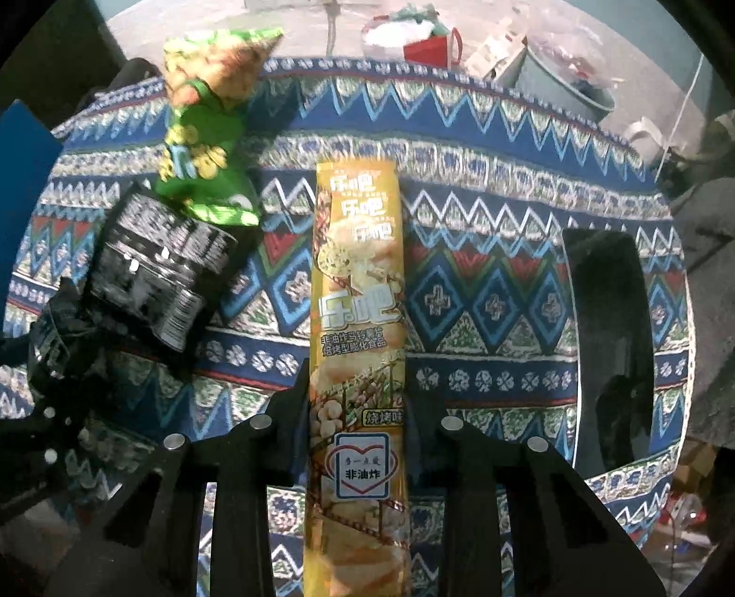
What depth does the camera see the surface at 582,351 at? Depth: 13.2 cm.
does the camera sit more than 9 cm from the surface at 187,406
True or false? true
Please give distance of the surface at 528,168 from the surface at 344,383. The distance is about 18.0 cm.
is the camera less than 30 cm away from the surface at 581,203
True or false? true
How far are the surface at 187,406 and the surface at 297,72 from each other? It comes to 23.0 cm.
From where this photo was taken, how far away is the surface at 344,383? 9.6 cm, roughly.
